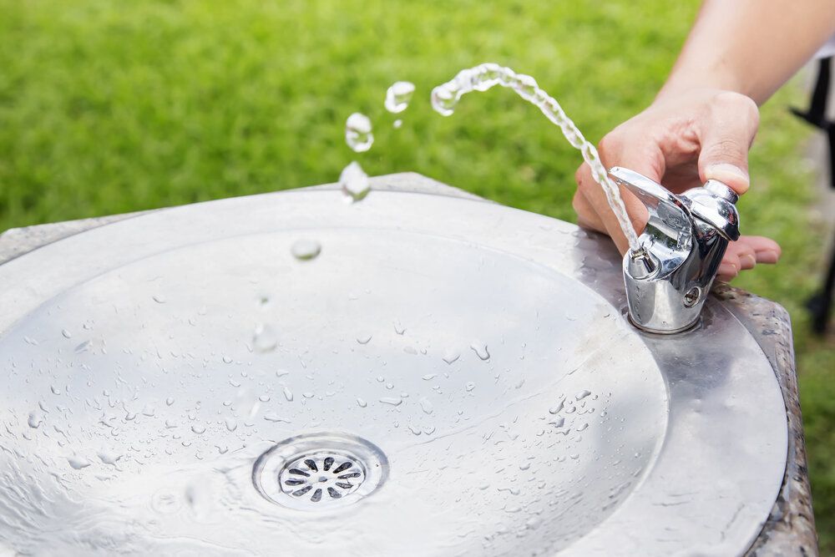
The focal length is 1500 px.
Q1. Length of the drain cover (longest side) in inches?
A1. 2.9

